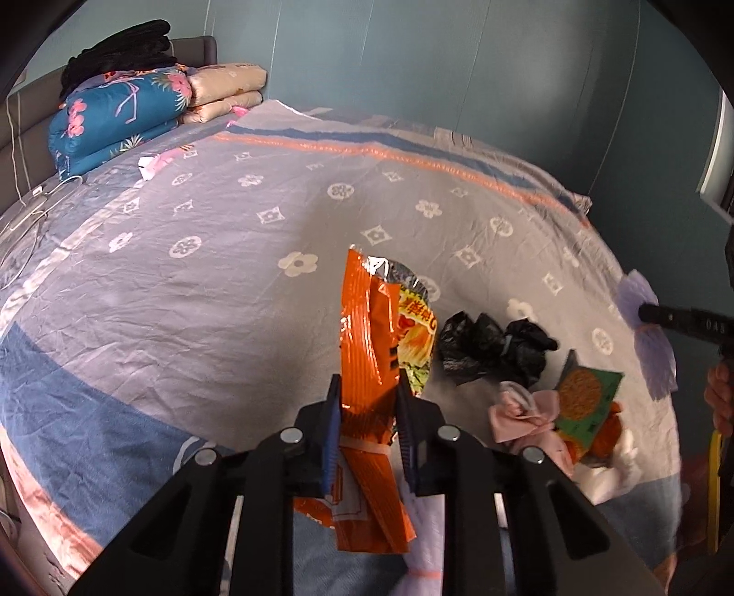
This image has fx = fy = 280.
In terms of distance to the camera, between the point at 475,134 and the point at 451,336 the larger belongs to the point at 475,134.
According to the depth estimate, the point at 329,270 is 0.322 m from the camera.
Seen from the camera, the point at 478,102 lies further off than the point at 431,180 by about 0.578 m.
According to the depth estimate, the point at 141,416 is 0.160 m from the camera.
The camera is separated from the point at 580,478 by 0.176 m.
